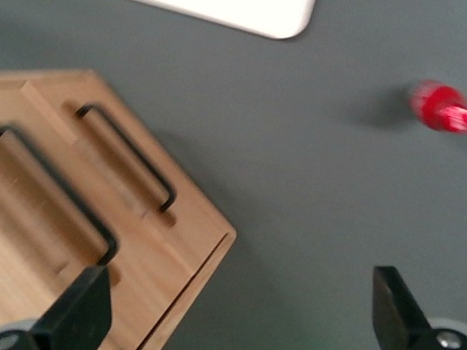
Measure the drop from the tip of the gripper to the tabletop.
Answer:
19.4 inches.
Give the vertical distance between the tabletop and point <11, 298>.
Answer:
13.1 inches.
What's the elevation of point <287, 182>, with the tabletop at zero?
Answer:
0.0 inches.
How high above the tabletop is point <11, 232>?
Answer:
12.7 inches.
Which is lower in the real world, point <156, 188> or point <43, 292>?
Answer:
Point <156, 188>.
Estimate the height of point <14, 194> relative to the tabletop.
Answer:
11.6 inches.
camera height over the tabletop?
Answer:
24.9 inches.
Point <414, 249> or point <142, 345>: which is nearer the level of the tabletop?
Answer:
Point <414, 249>.
